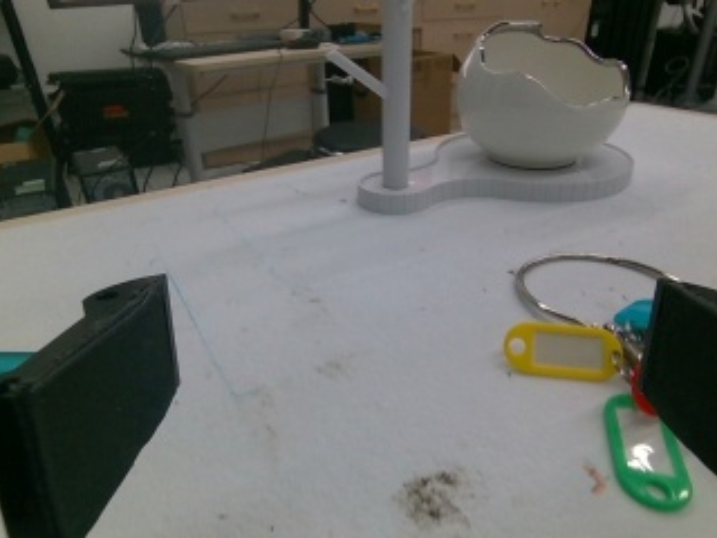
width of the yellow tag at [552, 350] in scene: 2 cm
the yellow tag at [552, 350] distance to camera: 21 cm
